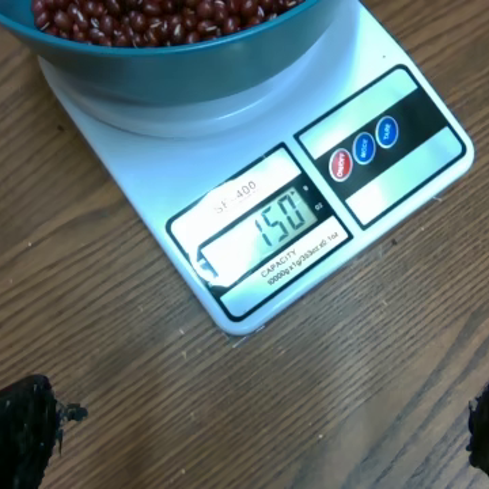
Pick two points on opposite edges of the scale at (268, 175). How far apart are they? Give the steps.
Physical size ~ 15.0 cm
Edges: (133, 207), (381, 27)
Size in the image = sqrt((381 - 133)**2 + (207 - 27)**2) = 306 px
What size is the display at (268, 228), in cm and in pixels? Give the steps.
Physical size ~ 5.2 cm
Edges: (212, 268), (305, 202)
Size in the image = sqrt((305 - 212)**2 + (268 - 202)**2) = 114 px
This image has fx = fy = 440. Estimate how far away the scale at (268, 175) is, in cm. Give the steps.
Distance from the camera = focal length * physical size / size in the image = 440 * 15.0 / 306 = 21.6 cm
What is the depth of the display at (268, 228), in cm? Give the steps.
Distance from the camera = focal length * physical size / size in the image = 440 * 5.2 / 114 = 20.1 cm
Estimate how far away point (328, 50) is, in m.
0.21
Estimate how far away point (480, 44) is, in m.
0.24
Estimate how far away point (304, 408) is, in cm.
20.3
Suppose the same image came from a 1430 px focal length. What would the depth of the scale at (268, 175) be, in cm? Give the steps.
Distance from the camera = focal length * physical size / size in the image = 1430 * 15.0 / 306 = 70.1 cm
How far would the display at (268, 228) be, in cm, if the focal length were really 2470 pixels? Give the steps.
Distance from the camera = focal length * physical size / size in the image = 2470 * 5.2 / 114 = 112.7 cm
